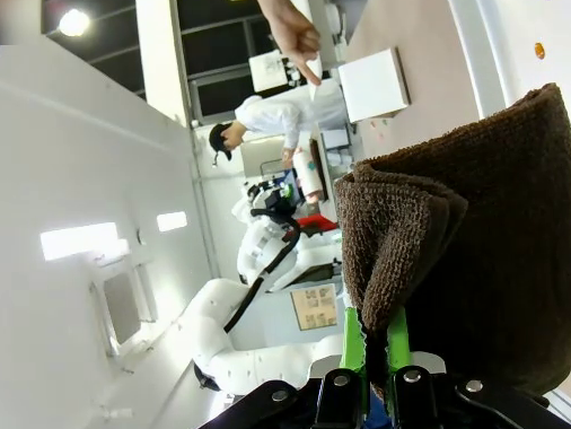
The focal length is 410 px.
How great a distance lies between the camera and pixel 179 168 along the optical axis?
5.472 m

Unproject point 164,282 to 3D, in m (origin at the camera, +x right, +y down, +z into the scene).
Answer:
(-1.227, 0.689, 4.004)

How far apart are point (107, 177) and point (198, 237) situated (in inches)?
101.34

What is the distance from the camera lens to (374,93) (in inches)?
26.56

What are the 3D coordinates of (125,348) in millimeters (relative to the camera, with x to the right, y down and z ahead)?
(-1215, 1014, 2862)

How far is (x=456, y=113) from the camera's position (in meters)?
0.481

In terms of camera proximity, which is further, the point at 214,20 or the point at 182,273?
the point at 214,20

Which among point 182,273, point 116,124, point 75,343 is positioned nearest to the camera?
point 75,343

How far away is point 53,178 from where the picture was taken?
7.853 feet

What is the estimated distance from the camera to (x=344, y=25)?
4521mm

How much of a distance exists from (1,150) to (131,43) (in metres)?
4.427

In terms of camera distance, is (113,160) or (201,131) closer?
(113,160)

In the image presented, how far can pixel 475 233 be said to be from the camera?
12.3cm

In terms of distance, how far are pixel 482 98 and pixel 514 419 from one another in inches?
14.12

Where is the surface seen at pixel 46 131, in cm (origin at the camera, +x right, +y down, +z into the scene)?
(-158.1, -54.5, 237.6)

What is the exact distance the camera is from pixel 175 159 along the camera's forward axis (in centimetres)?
532.6

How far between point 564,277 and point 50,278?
2.541 m

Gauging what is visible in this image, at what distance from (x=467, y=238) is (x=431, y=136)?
51.1cm

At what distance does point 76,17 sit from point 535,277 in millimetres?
5635

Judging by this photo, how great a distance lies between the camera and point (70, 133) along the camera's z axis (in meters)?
2.708

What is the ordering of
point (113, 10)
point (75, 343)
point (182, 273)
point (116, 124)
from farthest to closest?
point (113, 10), point (182, 273), point (116, 124), point (75, 343)

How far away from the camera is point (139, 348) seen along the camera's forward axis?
308.0 centimetres
